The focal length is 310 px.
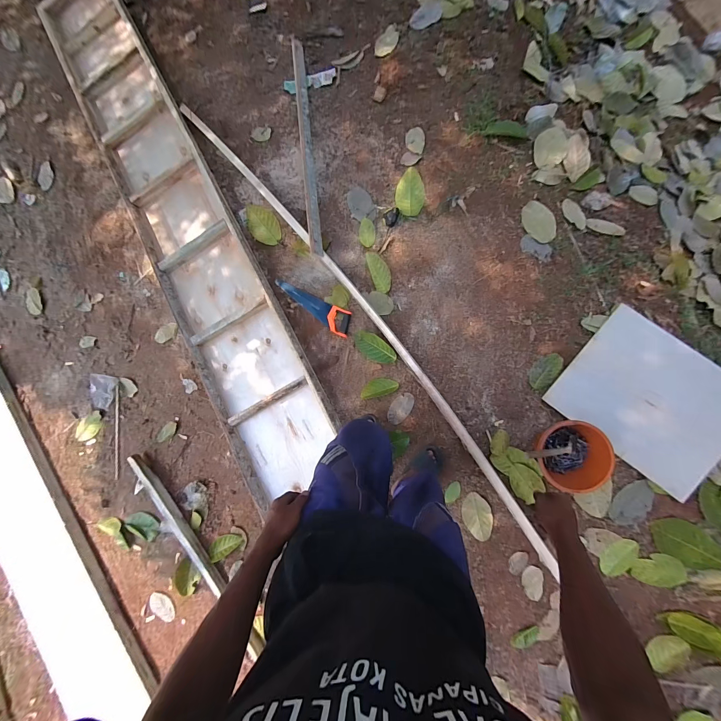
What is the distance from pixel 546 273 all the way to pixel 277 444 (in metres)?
1.378

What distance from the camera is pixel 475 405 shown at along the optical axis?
131.9 centimetres

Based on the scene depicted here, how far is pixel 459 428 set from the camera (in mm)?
1279

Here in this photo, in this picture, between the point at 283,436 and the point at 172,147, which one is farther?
the point at 172,147

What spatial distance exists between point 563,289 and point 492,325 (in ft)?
1.034

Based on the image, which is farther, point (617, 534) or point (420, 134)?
point (420, 134)

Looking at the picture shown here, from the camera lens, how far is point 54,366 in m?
1.727

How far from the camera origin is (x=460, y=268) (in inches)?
53.88

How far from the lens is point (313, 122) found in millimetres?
1561

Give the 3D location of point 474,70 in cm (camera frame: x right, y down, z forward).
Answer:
(53.7, -136.3, 147.5)

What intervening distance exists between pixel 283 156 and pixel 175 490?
5.683ft

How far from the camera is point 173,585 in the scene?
1466 millimetres

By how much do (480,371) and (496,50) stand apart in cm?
157.5

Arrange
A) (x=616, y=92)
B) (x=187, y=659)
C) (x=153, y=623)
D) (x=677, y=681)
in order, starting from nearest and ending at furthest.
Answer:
1. (x=187, y=659)
2. (x=677, y=681)
3. (x=153, y=623)
4. (x=616, y=92)

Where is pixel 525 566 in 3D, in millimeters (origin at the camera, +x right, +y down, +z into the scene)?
(653, 817, 1247)

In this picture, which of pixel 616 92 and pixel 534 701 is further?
pixel 616 92

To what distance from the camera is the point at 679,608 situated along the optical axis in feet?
3.833

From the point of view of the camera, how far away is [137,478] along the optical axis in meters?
1.557

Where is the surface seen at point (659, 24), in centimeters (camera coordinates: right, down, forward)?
(162.4, -182.3, 170.7)

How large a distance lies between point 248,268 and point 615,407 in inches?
66.45

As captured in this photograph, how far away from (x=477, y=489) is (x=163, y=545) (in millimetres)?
1485

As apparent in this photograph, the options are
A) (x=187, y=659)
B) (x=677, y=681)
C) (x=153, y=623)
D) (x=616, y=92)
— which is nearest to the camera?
(x=187, y=659)

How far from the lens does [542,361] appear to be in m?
1.289
